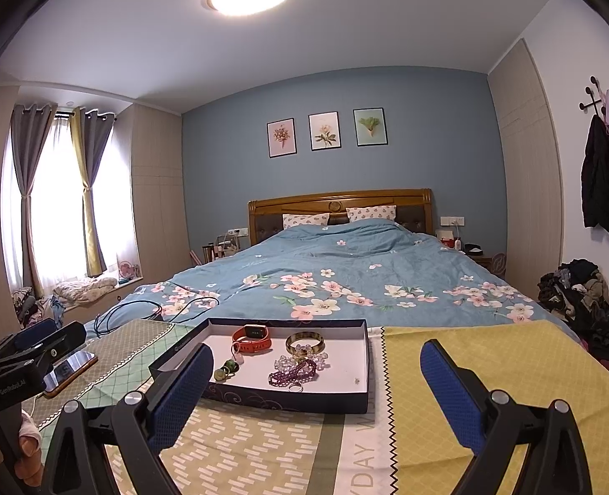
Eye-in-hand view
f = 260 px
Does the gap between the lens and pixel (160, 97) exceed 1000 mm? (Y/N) Y
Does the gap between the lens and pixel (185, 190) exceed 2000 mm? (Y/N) Y
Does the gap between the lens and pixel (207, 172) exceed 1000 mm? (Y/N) Y
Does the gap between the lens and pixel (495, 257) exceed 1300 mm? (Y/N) Y
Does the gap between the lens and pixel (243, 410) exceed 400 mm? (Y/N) N
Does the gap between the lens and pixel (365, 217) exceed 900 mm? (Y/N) Y
